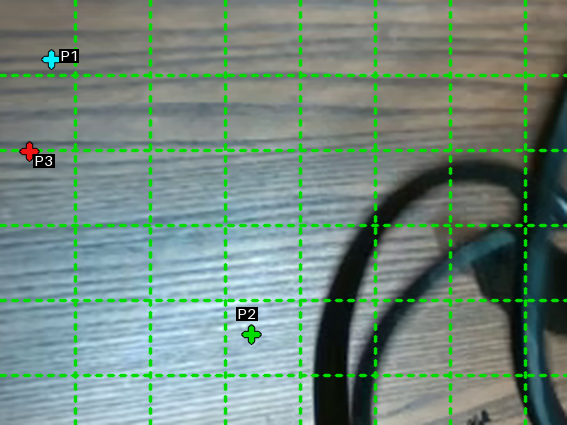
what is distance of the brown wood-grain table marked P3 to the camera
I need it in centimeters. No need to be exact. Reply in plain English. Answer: Looking through the camera, the brown wood-grain table marked P3 is about 20 centimeters away.
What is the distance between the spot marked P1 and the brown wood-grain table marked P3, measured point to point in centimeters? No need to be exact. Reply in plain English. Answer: The distance from the spot marked P1 to the brown wood-grain table marked P3 is 3 centimeters.
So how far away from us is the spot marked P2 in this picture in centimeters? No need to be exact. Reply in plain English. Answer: The range from the camera to the spot marked P2 is 24 centimeters.
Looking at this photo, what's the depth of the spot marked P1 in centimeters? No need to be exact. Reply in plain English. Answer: From the look of it, the spot marked P1 is 19 centimeters from the camera.
